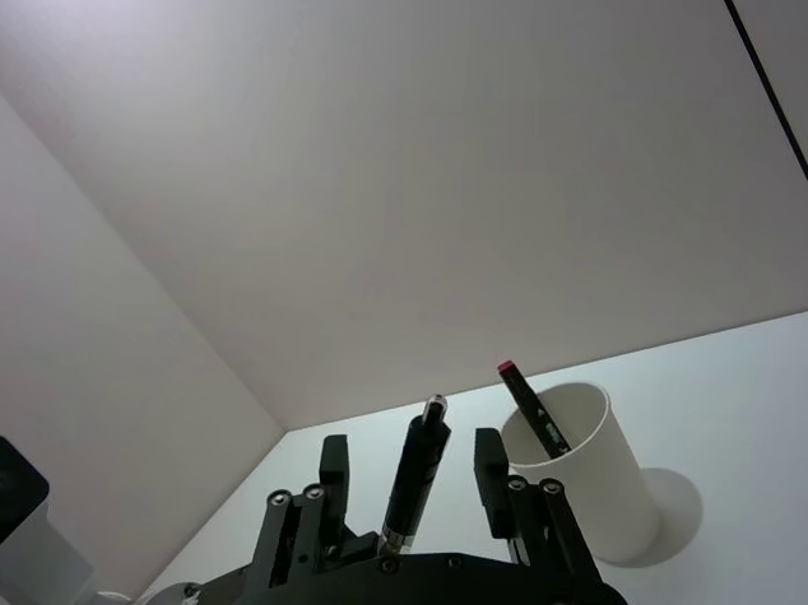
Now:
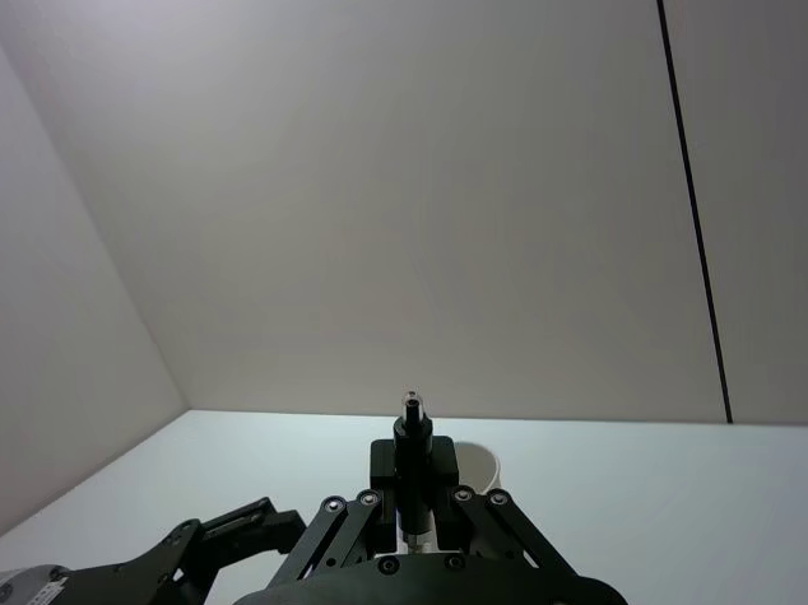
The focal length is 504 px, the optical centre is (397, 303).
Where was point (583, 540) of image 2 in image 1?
[719, 461]
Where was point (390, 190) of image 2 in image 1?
[418, 158]
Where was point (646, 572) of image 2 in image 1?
[806, 478]
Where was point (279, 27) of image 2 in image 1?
[269, 32]
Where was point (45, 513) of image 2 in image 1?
[181, 555]
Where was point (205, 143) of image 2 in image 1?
[232, 170]
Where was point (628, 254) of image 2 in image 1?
[689, 145]
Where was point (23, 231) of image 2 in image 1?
[97, 301]
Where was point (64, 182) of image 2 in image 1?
[120, 248]
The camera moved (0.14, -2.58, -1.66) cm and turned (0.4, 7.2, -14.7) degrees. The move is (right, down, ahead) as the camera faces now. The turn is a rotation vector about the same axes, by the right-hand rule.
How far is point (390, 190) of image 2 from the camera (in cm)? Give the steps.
In image 1: (418, 158)
Lens distortion: small
With the camera's turn undone = (418, 158) rotated by (-0.4, -7.2, 14.7) degrees = (391, 164)
Parallax in y = 164 - 190 = -26 px
Pixels from centre = 164 - 303 = -139 px
Depth = (focal length * move down - pixels from centre * move ahead) / parallax = (504 * (-2.58) - (-139) * (-1.66)) / (-26) = (-1300.32 - 230.74) / (-26) = -1531.06 / (-26) = 58.9 cm
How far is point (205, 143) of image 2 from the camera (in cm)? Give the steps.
In image 1: (232, 170)
Lens distortion: small
With the camera's turn undone = (232, 170) rotated by (-0.4, -7.2, 14.7) degrees = (201, 120)
Parallax in y = 120 - 143 = -23 px
Pixels from centre = 120 - 303 = -183 px
Depth = (focal length * move down - pixels from centre * move ahead) / parallax = (504 * (-2.58) - (-183) * (-1.66)) / (-23) = (-1300.32 - 303.78) / (-23) = -1604.1 / (-23) = 69.7 cm
